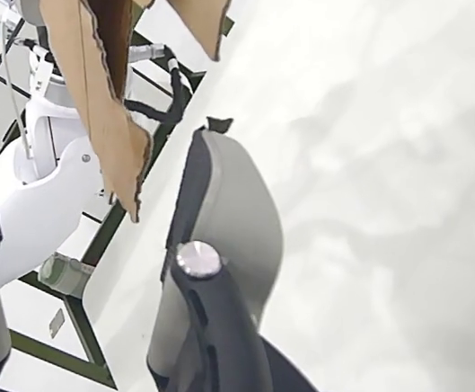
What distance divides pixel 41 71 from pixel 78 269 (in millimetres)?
645

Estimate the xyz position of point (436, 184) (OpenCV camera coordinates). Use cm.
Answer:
(13.2, -1.0, 34.2)

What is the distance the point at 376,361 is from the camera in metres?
0.319

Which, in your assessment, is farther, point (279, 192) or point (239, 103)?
point (239, 103)

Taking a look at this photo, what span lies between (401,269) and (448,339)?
5.3 cm

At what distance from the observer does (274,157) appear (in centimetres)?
47.6

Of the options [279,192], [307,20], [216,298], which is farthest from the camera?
[307,20]

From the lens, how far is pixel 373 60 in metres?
0.429

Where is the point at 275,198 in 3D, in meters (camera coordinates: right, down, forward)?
(0.033, 0.000, 0.451)

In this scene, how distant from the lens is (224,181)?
101 millimetres

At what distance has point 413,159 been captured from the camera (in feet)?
1.188

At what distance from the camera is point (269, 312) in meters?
0.397

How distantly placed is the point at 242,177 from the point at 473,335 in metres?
0.238

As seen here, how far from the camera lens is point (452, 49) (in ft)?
1.226

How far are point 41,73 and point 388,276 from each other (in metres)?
0.274

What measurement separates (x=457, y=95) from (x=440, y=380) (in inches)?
7.66

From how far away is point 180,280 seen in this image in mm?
85

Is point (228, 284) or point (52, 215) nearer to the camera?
point (228, 284)

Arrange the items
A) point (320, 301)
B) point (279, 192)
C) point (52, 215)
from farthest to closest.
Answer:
point (279, 192)
point (320, 301)
point (52, 215)

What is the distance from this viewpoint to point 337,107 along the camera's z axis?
0.439 meters

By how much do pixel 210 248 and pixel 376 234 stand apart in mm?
288

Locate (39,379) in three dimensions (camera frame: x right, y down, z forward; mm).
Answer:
(-824, 795, 1739)
